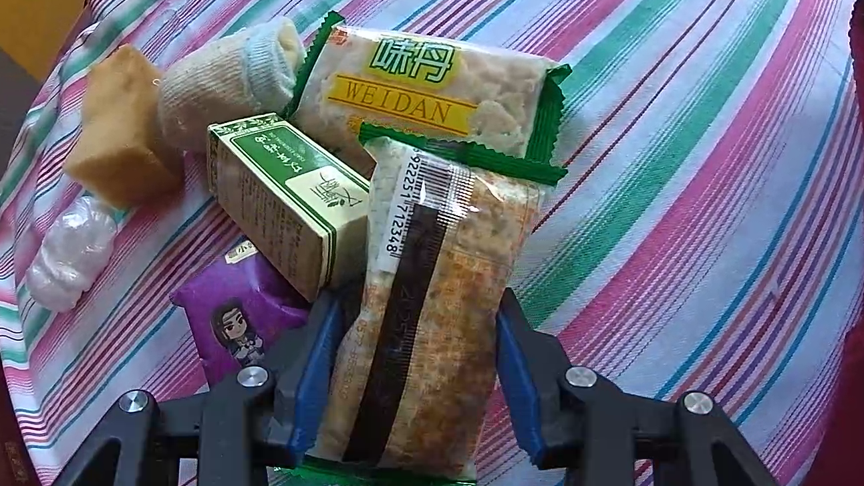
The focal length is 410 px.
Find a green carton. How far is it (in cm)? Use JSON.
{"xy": [291, 190], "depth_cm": 11.3}
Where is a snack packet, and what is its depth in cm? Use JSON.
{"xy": [431, 297], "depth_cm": 9.8}
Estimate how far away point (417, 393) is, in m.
0.096
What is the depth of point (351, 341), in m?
0.096
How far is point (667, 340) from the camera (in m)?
0.106
